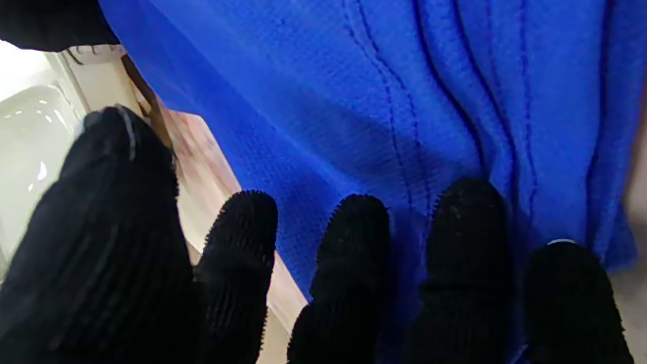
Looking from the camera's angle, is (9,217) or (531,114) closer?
(531,114)

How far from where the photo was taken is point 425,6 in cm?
10.9

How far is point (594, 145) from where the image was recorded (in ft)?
0.35

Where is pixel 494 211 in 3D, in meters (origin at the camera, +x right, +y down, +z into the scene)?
(0.037, 0.007, 0.123)

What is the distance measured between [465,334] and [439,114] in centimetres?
4.8

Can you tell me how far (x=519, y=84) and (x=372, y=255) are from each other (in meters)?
0.05

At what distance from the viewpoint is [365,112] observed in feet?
0.47

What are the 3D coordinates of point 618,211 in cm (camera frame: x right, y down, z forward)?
(6.0, 0.6, 11.8)

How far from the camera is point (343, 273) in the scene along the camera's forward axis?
0.438ft

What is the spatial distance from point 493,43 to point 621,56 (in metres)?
0.02

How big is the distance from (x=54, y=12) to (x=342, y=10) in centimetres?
24.7

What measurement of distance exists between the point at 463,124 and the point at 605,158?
2.8 centimetres

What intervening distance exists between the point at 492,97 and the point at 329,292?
0.189ft

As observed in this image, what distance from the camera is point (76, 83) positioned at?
447mm

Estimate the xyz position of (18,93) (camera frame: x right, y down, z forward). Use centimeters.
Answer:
(-41.0, -12.0, 67.1)

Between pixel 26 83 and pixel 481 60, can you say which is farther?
pixel 26 83

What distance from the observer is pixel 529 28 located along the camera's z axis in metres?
0.10

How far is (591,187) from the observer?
115 mm

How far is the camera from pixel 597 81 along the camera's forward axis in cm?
10.0

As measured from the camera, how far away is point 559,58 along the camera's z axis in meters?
0.10

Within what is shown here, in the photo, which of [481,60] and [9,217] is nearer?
[481,60]
